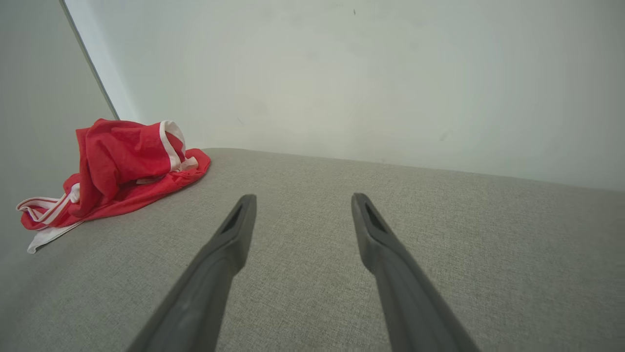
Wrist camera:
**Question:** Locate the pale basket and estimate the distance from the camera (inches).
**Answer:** not in this picture

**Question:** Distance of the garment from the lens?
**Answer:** 13.8 in

